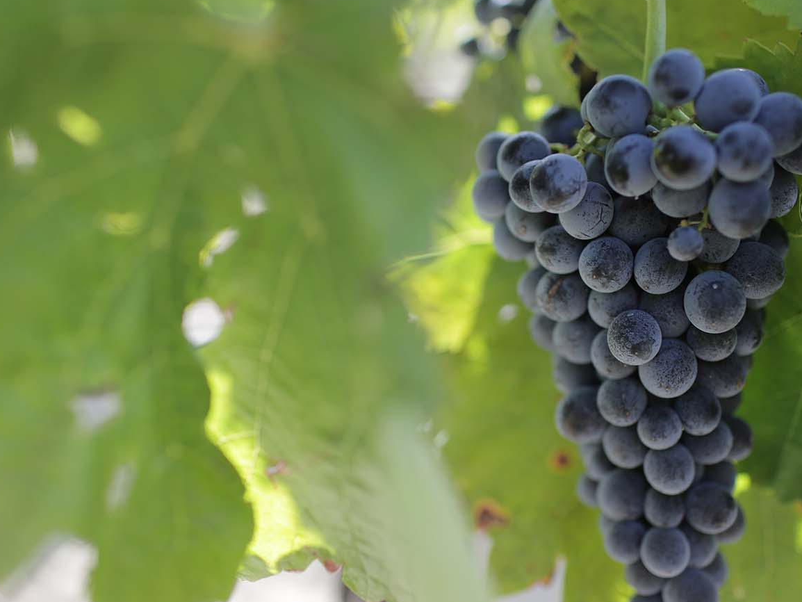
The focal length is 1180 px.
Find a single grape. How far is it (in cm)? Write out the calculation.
Position in the image: (618, 106)
Endpoints: (584, 112), (652, 101)
Apparent size = √((652 − 584)² + (112 − 101)²) = 69 px
Actual size ≈ 1.7 cm
Depth = focal length × actual size ÷ apparent size = 1180 × 1.7 ÷ 69 = 29.1 cm
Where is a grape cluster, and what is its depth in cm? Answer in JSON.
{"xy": [656, 300], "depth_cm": 30.8}
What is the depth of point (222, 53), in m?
0.253
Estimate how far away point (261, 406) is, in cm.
31.0
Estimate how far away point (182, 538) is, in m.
0.285
